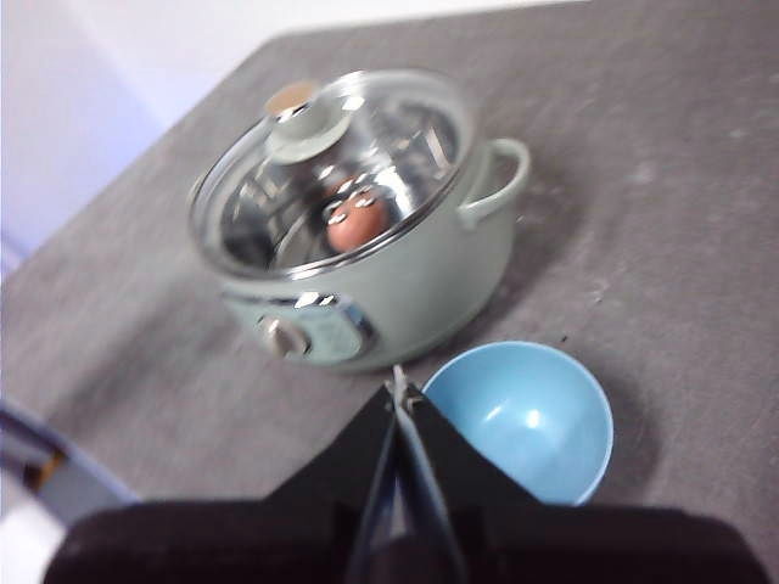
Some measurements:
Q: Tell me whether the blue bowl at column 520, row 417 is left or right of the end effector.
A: right
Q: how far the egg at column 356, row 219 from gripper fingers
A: around 337 millimeters
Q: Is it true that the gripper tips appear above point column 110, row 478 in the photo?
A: yes
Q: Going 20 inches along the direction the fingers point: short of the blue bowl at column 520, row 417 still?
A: no
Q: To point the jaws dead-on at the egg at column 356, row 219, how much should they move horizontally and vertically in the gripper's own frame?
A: left: 35 millimeters, down: 38 millimeters
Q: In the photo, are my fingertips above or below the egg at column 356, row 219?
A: below
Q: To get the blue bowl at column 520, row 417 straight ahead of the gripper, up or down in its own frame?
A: down
